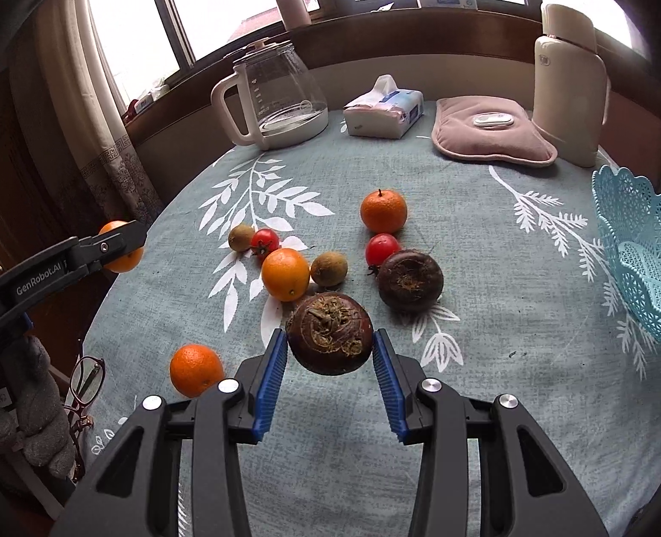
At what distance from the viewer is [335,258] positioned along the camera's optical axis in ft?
0.616

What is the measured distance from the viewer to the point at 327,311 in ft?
0.352

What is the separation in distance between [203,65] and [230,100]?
24.8 cm

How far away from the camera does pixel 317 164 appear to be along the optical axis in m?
0.322

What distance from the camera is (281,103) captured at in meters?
0.386

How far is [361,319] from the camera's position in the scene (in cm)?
10.7

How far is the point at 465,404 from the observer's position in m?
0.068

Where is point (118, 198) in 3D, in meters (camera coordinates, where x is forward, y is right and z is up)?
(0.767, -0.848, 0.284)

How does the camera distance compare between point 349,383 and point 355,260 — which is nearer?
point 349,383

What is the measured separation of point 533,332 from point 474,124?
0.274m

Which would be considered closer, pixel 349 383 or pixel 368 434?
pixel 368 434

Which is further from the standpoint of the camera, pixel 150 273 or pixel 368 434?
pixel 150 273

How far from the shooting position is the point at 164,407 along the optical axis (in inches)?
2.30

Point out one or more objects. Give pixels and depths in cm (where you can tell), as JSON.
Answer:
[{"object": "cloth", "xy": [501, 375], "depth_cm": 12.2}, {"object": "glass kettle", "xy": [279, 98]}, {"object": "light blue lace basket", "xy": [638, 247]}, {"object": "tissue pack", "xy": [384, 109], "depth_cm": 31.4}, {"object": "cream thermos", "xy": [570, 81]}, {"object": "dark brown water chestnut", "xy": [329, 333]}]

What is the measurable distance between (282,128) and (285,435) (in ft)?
1.447

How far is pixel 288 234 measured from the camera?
0.832ft

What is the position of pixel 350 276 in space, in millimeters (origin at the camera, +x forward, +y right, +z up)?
(202, 16, -6)

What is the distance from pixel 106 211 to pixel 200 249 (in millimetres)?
901
